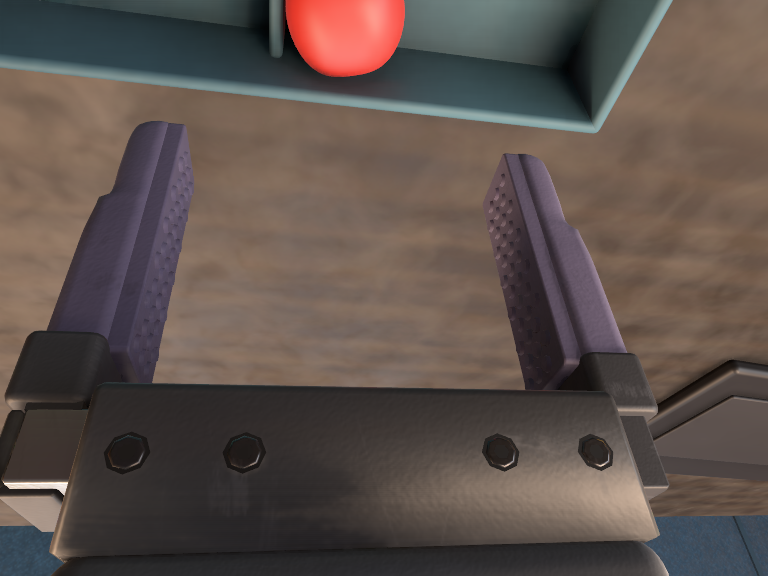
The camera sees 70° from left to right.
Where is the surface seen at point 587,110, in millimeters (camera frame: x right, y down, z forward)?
(83, -72, 224)

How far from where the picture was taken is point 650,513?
0.224 ft

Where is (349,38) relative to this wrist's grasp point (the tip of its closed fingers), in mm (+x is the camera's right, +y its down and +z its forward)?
(-3, -56, 59)

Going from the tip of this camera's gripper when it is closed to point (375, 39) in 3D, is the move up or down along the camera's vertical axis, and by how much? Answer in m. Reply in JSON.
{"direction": "up", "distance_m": 0.057}

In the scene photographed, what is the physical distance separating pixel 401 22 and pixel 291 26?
38 millimetres

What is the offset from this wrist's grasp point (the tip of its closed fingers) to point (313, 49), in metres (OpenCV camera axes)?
(-0.016, -0.055, 0.065)

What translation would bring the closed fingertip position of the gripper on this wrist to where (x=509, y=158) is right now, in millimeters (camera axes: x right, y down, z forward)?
(37, -1, -2)

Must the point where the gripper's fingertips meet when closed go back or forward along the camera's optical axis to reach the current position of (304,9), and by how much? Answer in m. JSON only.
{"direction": "forward", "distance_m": 0.055}

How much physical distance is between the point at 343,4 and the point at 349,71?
0.98 inches

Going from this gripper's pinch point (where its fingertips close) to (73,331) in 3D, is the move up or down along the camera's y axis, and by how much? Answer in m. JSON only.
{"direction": "down", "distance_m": 0.034}

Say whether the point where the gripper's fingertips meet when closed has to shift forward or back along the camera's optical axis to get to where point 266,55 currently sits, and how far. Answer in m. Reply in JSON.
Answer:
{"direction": "forward", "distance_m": 0.084}

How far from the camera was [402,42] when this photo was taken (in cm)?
23.0

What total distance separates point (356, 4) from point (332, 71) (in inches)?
1.05

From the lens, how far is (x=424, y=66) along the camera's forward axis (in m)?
0.225

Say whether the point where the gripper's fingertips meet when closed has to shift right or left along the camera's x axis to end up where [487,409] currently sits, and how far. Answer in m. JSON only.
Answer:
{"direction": "right", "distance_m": 0.022}

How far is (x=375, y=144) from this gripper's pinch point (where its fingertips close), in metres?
0.162

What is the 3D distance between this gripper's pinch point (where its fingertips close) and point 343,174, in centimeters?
17.4

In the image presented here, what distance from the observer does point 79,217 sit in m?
0.311

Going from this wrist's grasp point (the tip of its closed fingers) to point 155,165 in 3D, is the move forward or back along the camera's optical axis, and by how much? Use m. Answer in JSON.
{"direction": "back", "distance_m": 0.022}

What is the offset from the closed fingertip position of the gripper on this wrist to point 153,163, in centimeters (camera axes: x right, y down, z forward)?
(-3.6, 0.4, -2.2)
